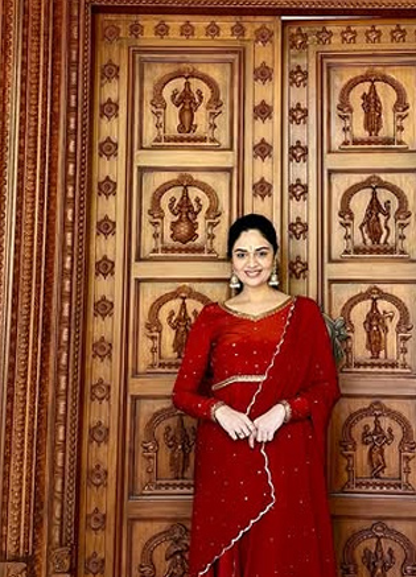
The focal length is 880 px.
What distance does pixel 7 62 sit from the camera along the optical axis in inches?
135

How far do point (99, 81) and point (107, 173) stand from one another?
0.41 meters

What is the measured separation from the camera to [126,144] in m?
3.82

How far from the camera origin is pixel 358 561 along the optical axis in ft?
12.0

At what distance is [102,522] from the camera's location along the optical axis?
3723 millimetres

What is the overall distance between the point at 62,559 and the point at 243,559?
813 millimetres

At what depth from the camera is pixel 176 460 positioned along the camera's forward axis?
3.73 meters

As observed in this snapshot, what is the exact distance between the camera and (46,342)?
3560 millimetres

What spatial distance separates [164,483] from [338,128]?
1683mm

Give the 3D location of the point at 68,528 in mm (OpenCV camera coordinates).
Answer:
(-548, 944, 3603)

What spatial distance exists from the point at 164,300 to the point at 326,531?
1182 millimetres

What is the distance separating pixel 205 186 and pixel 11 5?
107 cm

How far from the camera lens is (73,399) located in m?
3.63

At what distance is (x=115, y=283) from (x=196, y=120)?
2.58ft

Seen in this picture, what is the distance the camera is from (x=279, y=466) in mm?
3144

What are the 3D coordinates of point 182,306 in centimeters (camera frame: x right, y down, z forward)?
(-10, 8, 376)

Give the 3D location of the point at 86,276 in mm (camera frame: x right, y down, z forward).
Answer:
(-509, -54, 3754)

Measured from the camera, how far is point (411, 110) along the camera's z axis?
3.76 m
